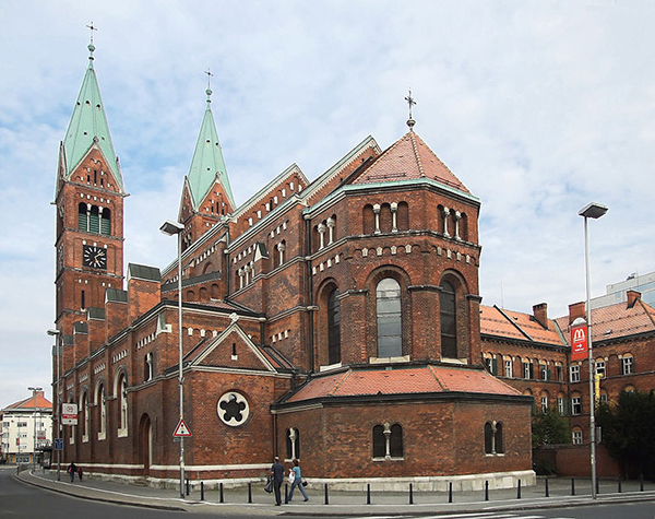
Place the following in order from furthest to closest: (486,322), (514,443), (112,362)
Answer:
1. (486,322)
2. (112,362)
3. (514,443)

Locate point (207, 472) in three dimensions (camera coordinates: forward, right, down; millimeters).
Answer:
(35219, -5958, 10611)

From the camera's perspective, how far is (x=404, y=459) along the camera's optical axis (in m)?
31.8

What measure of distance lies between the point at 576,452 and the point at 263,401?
1845cm

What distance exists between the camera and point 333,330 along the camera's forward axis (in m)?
39.0

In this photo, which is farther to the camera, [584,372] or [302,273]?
[584,372]

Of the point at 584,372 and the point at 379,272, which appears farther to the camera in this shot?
the point at 584,372

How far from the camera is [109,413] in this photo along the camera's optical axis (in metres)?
49.7

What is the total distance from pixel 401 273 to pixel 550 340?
38.6 metres

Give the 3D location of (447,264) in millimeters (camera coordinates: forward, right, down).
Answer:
(36969, 6254, 286)

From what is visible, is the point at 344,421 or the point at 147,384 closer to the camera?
the point at 344,421

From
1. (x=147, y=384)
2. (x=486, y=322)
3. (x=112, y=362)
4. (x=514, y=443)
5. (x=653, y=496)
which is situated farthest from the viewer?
(x=486, y=322)

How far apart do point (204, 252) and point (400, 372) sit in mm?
25168

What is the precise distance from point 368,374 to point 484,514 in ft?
43.1

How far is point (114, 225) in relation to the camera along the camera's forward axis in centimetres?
7812

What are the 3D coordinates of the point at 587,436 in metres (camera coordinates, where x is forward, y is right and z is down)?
(65.56, 24.16, 16.41)

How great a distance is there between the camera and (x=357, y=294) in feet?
119

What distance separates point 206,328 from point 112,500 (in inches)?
500

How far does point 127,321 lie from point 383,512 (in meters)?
33.8

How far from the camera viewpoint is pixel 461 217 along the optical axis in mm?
38625

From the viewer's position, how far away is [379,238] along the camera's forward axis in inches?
1441

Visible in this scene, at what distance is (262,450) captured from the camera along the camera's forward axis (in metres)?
37.6

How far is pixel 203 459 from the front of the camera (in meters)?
35.4
